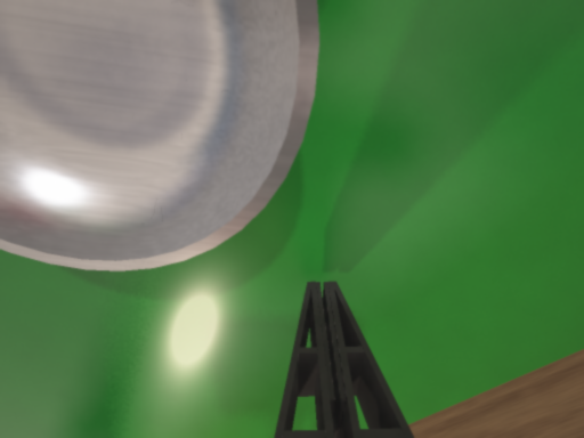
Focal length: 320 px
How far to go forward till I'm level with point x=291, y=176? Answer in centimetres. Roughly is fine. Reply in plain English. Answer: Close to 1 cm.
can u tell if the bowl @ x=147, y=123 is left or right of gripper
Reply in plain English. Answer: left
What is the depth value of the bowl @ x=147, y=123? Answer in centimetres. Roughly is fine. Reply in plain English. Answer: I'd say 7 cm.
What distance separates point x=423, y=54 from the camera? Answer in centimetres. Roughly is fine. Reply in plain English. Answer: It's 7 cm away.
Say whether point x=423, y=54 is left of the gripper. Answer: No.
